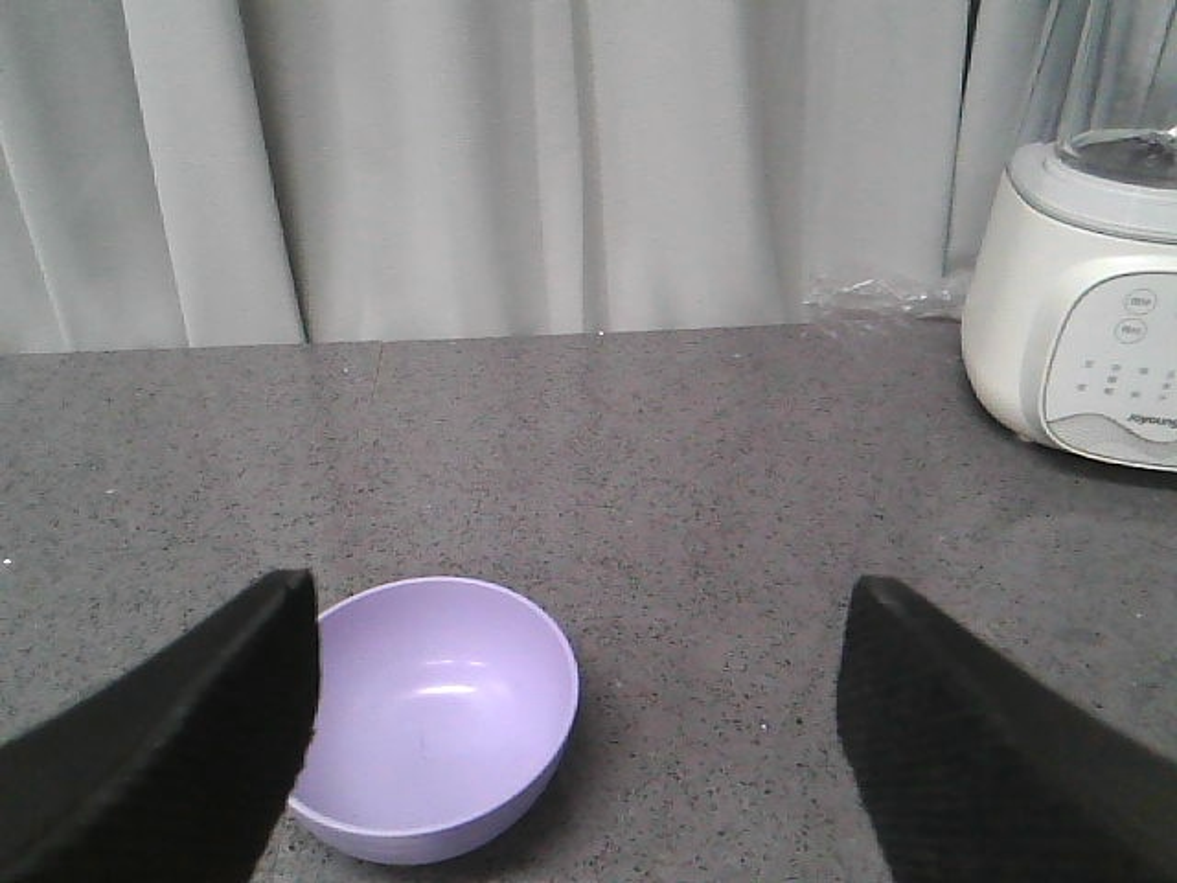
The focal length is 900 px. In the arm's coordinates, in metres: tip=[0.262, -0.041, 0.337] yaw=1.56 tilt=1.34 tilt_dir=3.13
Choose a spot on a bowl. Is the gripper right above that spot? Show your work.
Bowl: at (447, 694)
Where the gripper would land: below the picture
Gap right in the picture ~ -0.060 m
Gap up in the picture ~ 0.202 m
Picture right, in the arm's axes = (cos(yaw), sin(yaw)) = (cos(1.56), sin(1.56)) = (0.011, 1.000)
Picture up, in the arm's axes = (-sin(yaw), cos(yaw)) = (-1.000, 0.011)
Move = gap right * picture right + gap up * picture up = -0.060 * (0.011, 1.000) + 0.202 * (-1.000, 0.011) = (-0.203, -0.058) m
Goal = tip + move = (0.262, -0.041) + (-0.203, -0.058) = (0.059, -0.099) m
Length of the move = sqrt((-0.203)**2 + (-0.058)**2) = 0.211 m
Lined up (within 0.02 m)? 0.211 >= 0.02, so no
